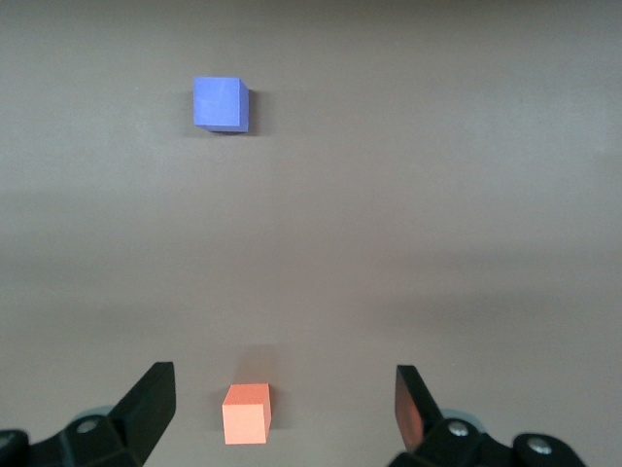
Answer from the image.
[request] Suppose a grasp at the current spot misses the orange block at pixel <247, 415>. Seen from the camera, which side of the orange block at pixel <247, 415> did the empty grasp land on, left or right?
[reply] right
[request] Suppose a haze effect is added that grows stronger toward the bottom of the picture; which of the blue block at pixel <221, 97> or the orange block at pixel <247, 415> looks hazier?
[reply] the orange block
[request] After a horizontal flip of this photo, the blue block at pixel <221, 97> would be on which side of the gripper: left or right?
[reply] right
